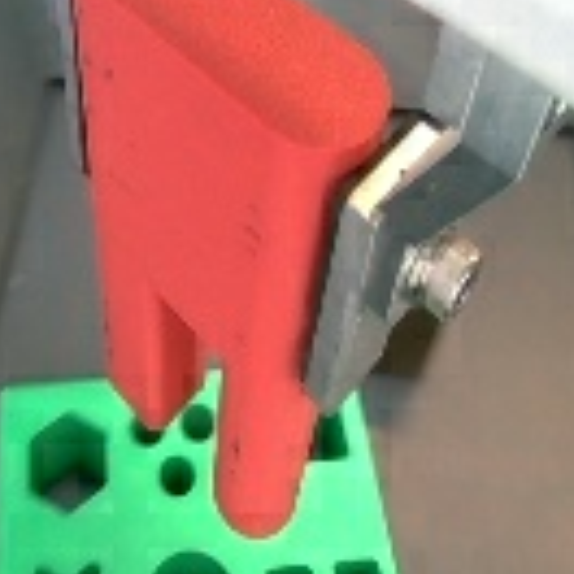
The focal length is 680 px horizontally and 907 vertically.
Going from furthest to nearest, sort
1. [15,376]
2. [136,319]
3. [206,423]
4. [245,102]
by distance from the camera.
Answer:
[15,376]
[206,423]
[136,319]
[245,102]

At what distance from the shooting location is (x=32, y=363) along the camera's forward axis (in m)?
0.481

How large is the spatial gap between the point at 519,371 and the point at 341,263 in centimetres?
45.8

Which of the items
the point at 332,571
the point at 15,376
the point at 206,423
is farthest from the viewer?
the point at 15,376

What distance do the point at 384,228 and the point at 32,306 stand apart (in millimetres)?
450

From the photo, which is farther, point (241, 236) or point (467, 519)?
point (467, 519)

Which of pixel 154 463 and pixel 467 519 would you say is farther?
pixel 467 519

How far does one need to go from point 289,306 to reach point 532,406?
437mm

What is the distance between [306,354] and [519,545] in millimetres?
376

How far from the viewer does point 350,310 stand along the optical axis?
0.125 meters

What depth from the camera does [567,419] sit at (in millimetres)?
529

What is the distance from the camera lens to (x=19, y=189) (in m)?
0.551

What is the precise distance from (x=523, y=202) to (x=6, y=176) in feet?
1.457

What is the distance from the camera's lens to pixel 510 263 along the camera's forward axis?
0.600m

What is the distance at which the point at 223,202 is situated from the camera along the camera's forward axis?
12.9cm

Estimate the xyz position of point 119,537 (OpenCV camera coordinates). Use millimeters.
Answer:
(-95, 108, 375)

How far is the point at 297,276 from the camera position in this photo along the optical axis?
13.0 cm

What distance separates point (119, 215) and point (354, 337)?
0.203ft

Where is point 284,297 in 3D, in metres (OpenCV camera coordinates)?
(-0.001, 0.002, 0.134)

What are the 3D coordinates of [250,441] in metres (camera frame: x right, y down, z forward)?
(-0.009, 0.028, 0.165)

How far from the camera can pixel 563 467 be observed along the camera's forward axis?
0.508 m

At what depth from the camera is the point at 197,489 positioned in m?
0.397

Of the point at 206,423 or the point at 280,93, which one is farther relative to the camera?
the point at 206,423
